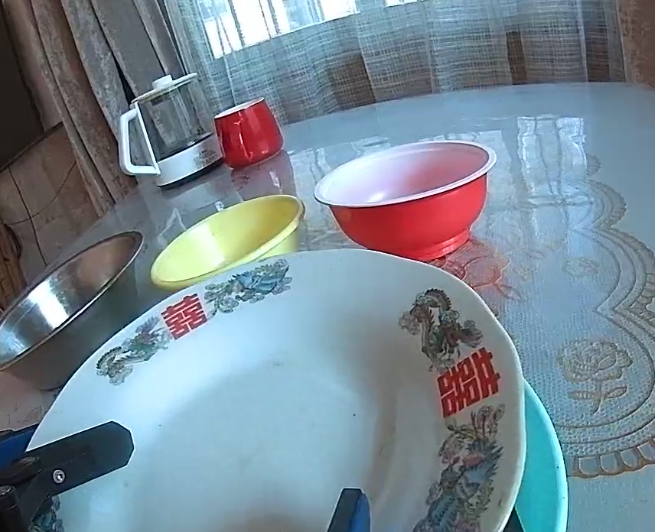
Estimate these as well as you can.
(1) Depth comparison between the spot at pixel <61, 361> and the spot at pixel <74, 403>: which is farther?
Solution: The spot at pixel <61, 361>.
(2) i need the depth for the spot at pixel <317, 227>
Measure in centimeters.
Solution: 39.4 cm.
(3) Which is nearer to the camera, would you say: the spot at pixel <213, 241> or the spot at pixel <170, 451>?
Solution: The spot at pixel <170, 451>.
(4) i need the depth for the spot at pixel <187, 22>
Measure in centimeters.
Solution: 106.2 cm.
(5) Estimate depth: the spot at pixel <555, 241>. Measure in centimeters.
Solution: 27.1 cm.
